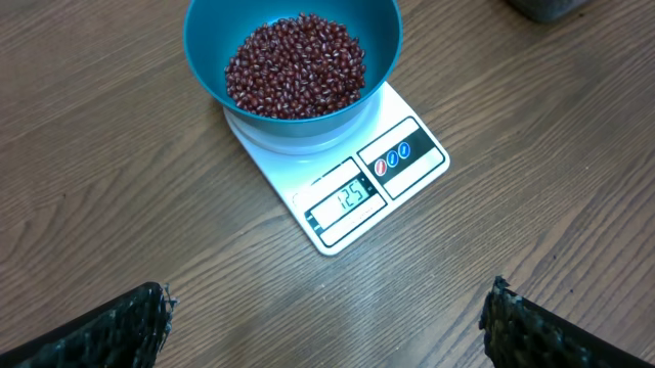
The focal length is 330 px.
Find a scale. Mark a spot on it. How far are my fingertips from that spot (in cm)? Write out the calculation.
Where the fingertips would meet: pixel (326, 302), depth: about 9.5 cm
Scale: pixel (344, 174), depth: about 30.3 cm
Forward = object depth - fingertip depth = 30.3 - 9.5 = 20.8 cm
Right of the fingertips: about 1.5 cm
Down from the fingertips: about -4.4 cm
Total distance = sqrt(forward^2 + right^2 + down^2) = sqrt(20.8^2 + 1.5^2 + (-4.4)^2) = 21.3 cm
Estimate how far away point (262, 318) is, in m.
0.282
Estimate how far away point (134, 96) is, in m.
0.349
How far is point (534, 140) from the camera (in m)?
0.339
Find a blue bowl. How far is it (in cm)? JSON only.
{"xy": [221, 21], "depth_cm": 28.7}
